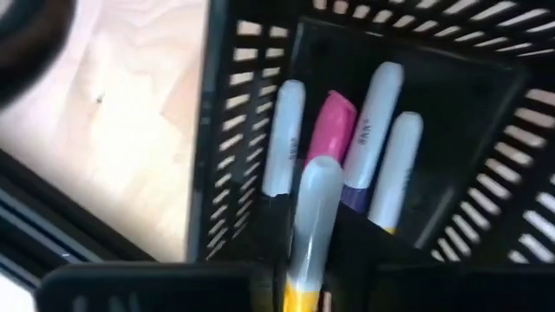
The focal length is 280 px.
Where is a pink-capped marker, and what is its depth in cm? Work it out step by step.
Pixel: (332, 133)
Endpoints: (315, 127), (350, 137)
Apparent span = √((350 - 315)² + (137 - 127)²) = 36 px
Actual span ≈ 1.4 cm
Distance = focal length · actual span / apparent span = 280 · 1.4 / 36 = 10.9 cm
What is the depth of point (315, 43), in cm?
11.2
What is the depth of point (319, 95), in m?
0.120
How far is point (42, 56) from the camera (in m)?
0.139
